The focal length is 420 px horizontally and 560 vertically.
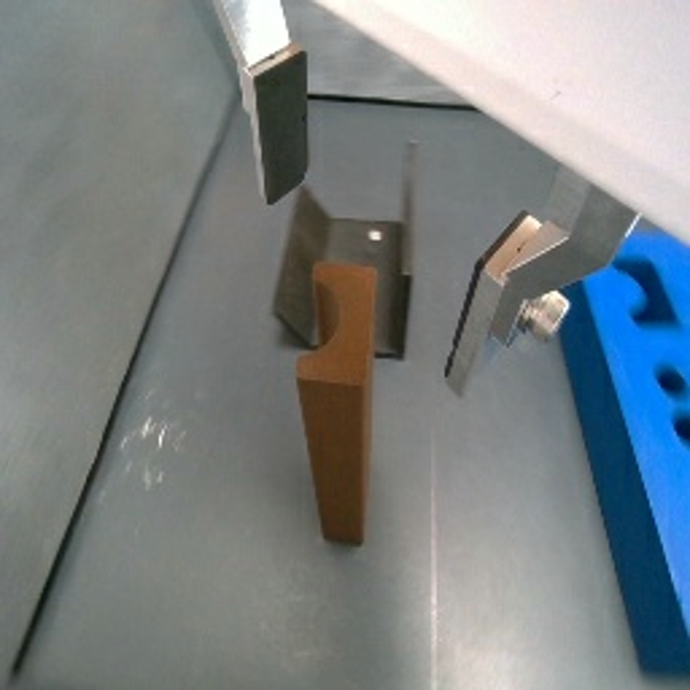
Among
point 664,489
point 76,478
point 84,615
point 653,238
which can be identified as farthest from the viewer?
point 653,238

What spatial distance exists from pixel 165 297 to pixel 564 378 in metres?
0.35

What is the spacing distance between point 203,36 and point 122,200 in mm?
242

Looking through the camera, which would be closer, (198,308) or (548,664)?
(548,664)

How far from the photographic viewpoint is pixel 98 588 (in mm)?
277

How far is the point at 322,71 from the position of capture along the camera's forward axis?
0.52 meters

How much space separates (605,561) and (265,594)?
221 mm

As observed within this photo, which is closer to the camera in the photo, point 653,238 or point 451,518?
point 451,518

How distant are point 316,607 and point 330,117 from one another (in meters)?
0.42

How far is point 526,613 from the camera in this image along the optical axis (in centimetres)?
26.0

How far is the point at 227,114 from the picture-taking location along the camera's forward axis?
0.52 metres

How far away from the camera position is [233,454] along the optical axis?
1.042 ft

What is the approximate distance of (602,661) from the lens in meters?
0.25

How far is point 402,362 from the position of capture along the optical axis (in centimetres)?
34.8

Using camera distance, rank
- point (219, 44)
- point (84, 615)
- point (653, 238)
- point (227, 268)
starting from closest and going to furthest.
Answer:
1. point (84, 615)
2. point (653, 238)
3. point (227, 268)
4. point (219, 44)

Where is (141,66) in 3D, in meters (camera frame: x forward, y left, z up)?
(0.445, 0.208, 0.225)

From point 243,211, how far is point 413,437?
25.4 centimetres

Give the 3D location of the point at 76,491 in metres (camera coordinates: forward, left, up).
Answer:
(0.295, 0.184, -0.076)

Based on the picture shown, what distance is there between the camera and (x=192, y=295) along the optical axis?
0.39 metres

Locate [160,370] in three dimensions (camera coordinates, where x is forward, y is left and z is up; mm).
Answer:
(355, 149, -14)

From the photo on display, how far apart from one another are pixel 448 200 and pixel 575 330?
167 mm

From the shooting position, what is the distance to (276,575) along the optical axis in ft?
0.91

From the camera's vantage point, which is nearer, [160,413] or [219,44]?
[160,413]
